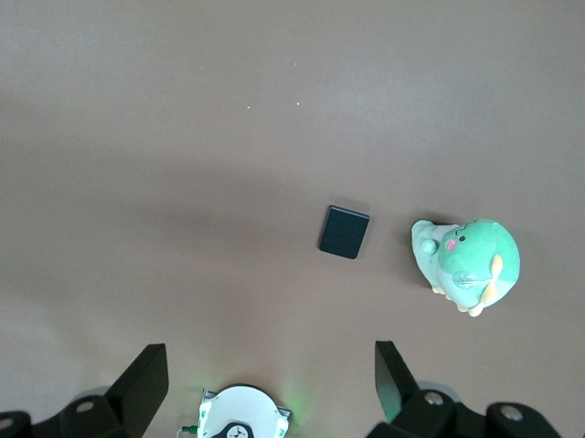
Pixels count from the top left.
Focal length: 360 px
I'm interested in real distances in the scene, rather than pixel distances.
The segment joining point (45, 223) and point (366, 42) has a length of sixty-seven centimetres.
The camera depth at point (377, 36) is fifty-five centimetres.
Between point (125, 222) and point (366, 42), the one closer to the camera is point (366, 42).
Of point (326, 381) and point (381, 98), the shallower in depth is point (381, 98).
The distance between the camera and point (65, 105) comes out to sixty-one centimetres.
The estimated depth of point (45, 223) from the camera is sixty-seven centimetres.
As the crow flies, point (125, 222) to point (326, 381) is fifty centimetres.
